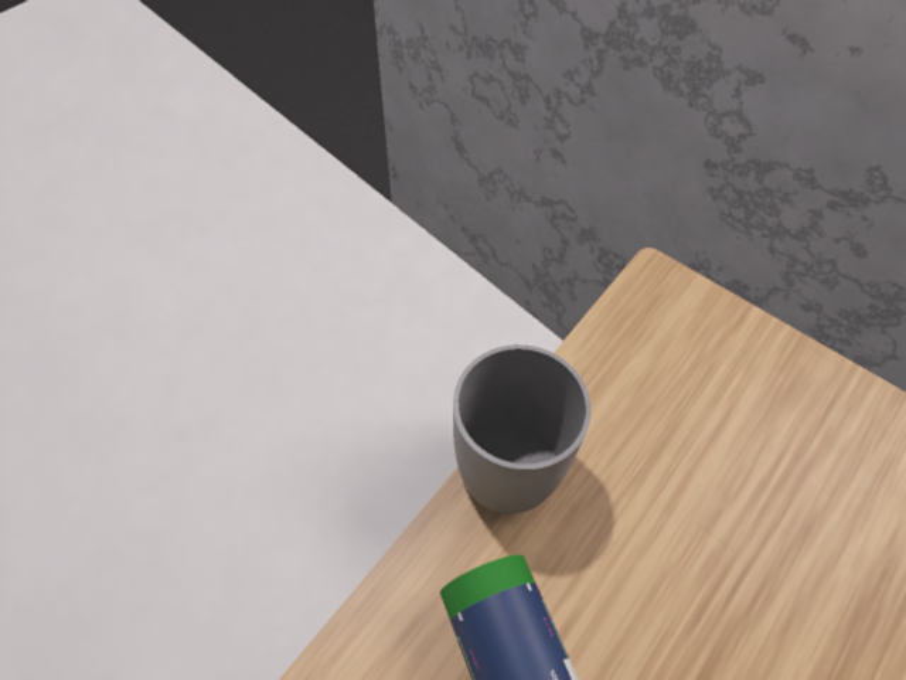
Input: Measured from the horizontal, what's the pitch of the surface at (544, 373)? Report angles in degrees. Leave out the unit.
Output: 89
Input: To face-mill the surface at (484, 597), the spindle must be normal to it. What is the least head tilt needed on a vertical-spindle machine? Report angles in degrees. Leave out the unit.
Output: 15
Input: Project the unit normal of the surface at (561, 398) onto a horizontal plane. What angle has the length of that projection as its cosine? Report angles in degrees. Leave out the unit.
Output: 2
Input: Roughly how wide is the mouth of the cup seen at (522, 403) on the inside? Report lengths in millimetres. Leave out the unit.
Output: 63
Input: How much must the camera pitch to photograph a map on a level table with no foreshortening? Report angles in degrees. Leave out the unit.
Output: 31
